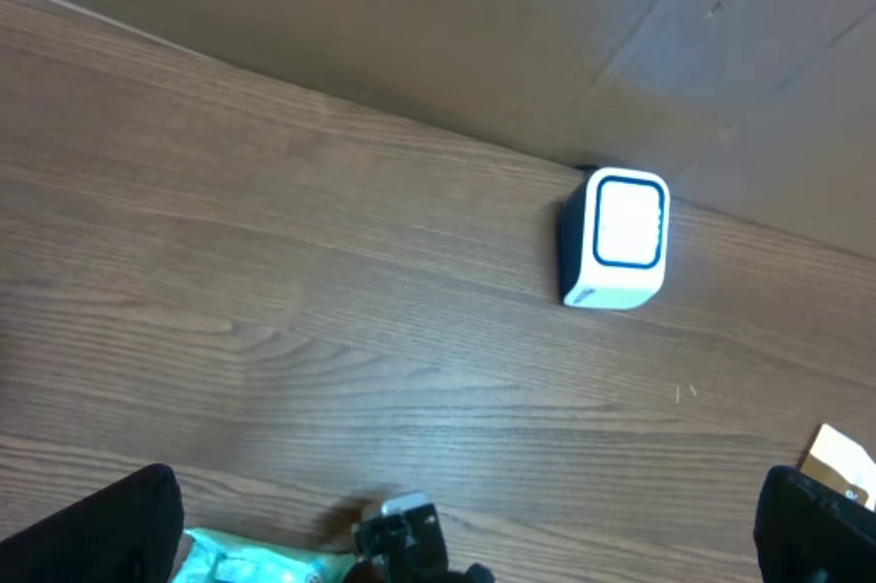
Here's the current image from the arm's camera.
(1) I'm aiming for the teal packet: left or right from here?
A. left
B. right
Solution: A. left
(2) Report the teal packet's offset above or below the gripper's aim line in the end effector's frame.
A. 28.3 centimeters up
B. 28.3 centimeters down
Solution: B. 28.3 centimeters down
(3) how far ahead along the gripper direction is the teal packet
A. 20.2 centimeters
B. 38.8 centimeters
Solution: A. 20.2 centimeters
